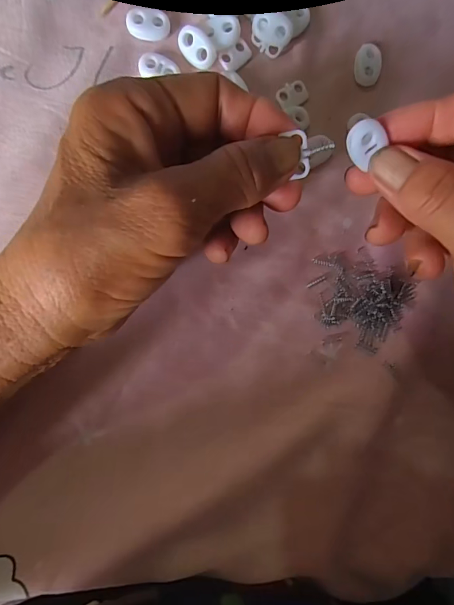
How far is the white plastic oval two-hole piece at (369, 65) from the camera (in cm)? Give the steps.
Edges: (368, 42), (367, 88)
Actual size ≈ 2.6 cm
Size in the image = √((368 - 367)² + (88 - 42)²) = 46 px
Focal length ≈ 390 px
Depth = focal length · actual size / size in the image = 390 · 2.6 / 46 = 22.0 cm
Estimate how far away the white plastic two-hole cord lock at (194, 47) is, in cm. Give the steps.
Edges: (180, 29), (213, 64)
Actual size ≈ 2.5 cm
Size in the image = √((213 - 180)² + (64 - 29)²) = 48 px
Depth = focal length · actual size / size in the image = 390 · 2.5 / 48 = 20.3 cm
